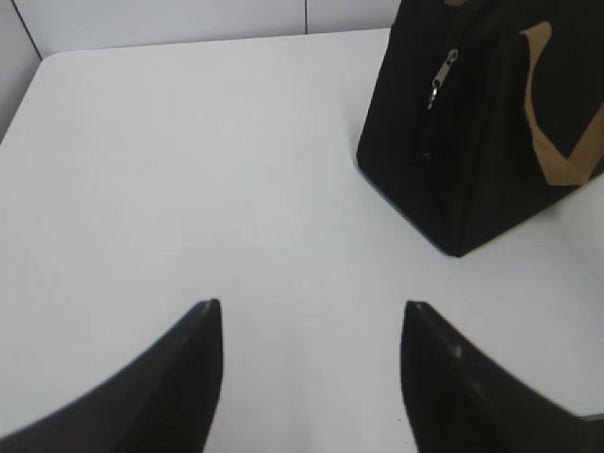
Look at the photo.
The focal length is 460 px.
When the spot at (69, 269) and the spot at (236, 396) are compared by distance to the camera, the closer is the spot at (236, 396).
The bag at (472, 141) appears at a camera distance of 34.0 cm.
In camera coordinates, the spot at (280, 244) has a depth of 43.1 cm.
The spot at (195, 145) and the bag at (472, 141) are 31.2 cm apart.
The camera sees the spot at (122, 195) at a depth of 47.5 cm.
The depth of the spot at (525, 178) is 38.4 cm.
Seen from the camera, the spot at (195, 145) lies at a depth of 52.9 cm.
